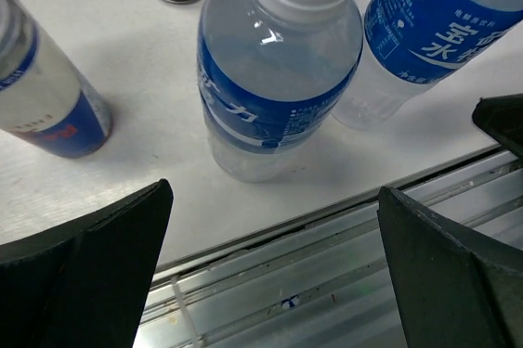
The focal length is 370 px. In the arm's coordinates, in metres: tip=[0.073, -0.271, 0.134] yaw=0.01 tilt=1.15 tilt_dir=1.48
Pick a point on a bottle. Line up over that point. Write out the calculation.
Bottle: at (281, 27)
Spot straight below the gripper: (242, 216)
Gap right in the image ≈ -0.007 m, ignoring height (the point only appears right of the landing spot because of the viewpoint)
Gap up in the image ≈ 0.045 m
Image right, in the arm's axes = (cos(yaw), sin(yaw)) = (cos(0.01), sin(0.01)) = (1.000, 0.010)
Image up, in the arm's axes = (-sin(yaw), cos(yaw)) = (-0.010, 1.000)
Move = gap right × image right + gap up × image up = -0.007 × (1.000, 0.010) + 0.045 × (-0.010, 1.000) = (-0.007, 0.045) m
Target = tip + move = (0.073, -0.271) + (-0.007, 0.045) = (0.066, -0.226) m
Length of the move = √((-0.007)² + 0.045²) = 0.046 m
Lined up already (within 0.02 m)? 0.046 ≥ 0.02, so no
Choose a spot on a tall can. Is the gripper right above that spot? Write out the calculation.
Tall can: at (45, 105)
Spot straight below the gripper: (242, 216)
Gap right in the image ≈ -0.108 m
Gap up in the image ≈ 0.044 m
Image right, in the arm's axes = (cos(yaw), sin(yaw)) = (cos(0.01), sin(0.01)) = (1.000, 0.010)
Image up, in the arm's axes = (-sin(yaw), cos(yaw)) = (-0.010, 1.000)
Move = gap right × image right + gap up × image up = -0.108 × (1.000, 0.010) + 0.044 × (-0.010, 1.000) = (-0.108, 0.043) m
Target = tip + move = (0.073, -0.271) + (-0.108, 0.043) = (-0.035, -0.228) m
Length of the move = √((-0.108)² + 0.043²) = 0.116 m
Lined up (within 0.02 m)? 0.116 ≥ 0.02, so no
